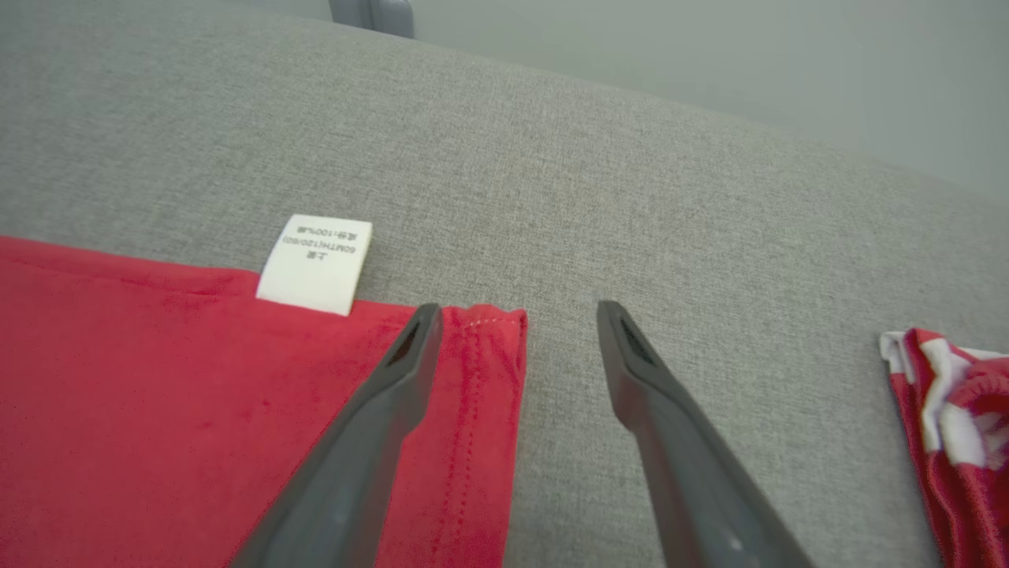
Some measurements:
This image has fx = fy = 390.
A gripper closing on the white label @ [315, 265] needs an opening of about 2.9 cm.
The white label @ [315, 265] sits 12.2 cm from the camera.
